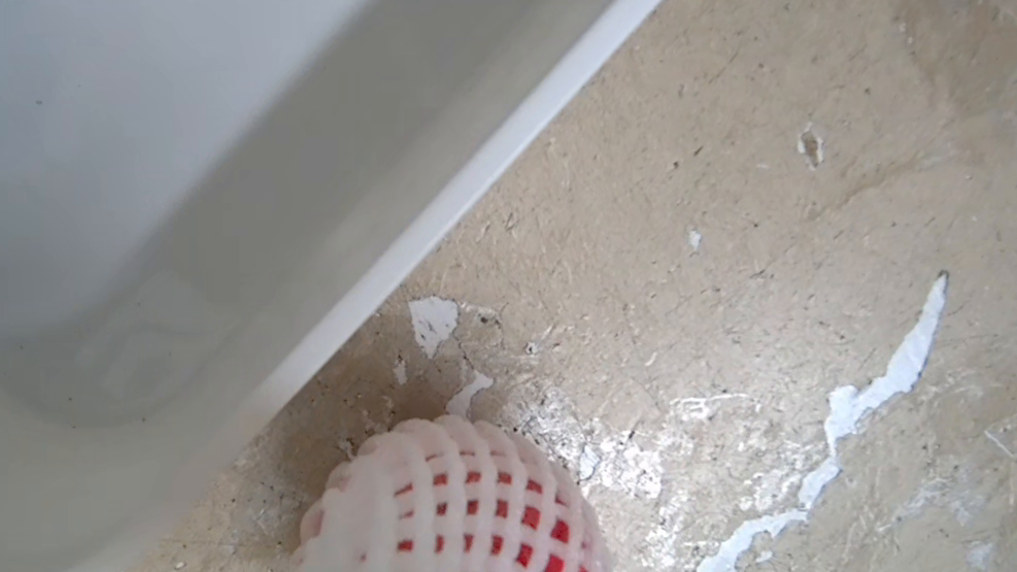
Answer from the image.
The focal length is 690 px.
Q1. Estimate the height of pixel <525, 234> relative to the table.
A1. Its height is 0.0 inches.

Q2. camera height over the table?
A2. It's 7.5 inches up.

